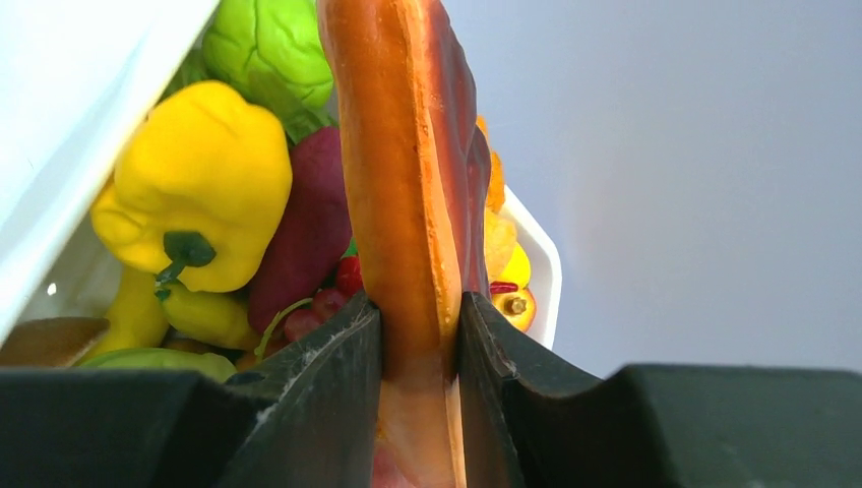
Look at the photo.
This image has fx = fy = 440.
<question>How long is the yellow pepper at (187,208)? Measure in m.</question>
<answer>roughly 0.086 m</answer>
